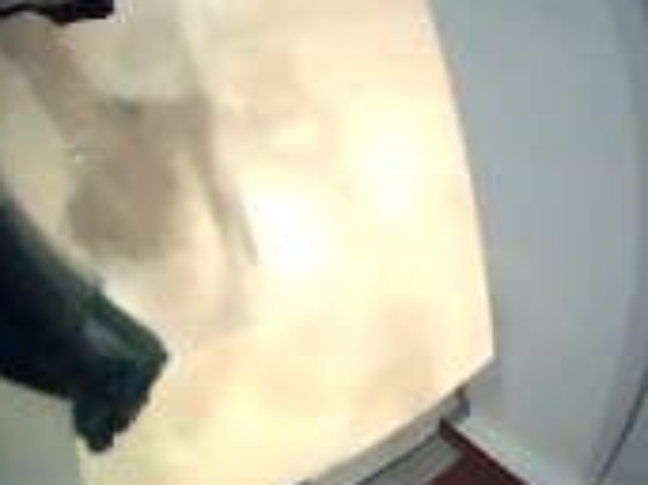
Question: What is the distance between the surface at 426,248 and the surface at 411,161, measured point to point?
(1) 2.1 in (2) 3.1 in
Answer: 2

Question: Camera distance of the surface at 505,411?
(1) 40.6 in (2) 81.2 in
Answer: 1

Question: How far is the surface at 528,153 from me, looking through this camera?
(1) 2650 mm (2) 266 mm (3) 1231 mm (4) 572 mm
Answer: 4

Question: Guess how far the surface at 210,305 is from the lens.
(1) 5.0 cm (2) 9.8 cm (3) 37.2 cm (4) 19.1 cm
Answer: 4

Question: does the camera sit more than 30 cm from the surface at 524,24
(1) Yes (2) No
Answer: 1

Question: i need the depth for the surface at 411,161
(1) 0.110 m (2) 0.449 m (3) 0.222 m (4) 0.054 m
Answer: 3

